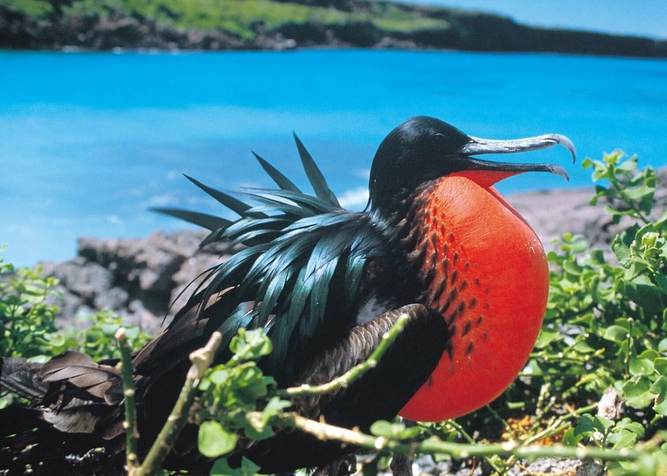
[request] Measure the width of the green leaf located at x=215, y=439 from the image.
[reply] The green leaf located at x=215, y=439: about 27 mm.
[request] Now find how far the twig located at x=451, y=447 is from the green leaf located at x=215, y=439.
[reply] My estimate is 189 mm.
[request] The twig located at x=451, y=447: how wide?
[reply] About 11 mm, judging by the image.
[request] Tell me how long the twig located at x=451, y=447 is, end to end.
[reply] It's about 287 mm long.
[request] The twig located at x=451, y=447 is how far from the camera?
[reply] The depth is 849 mm.
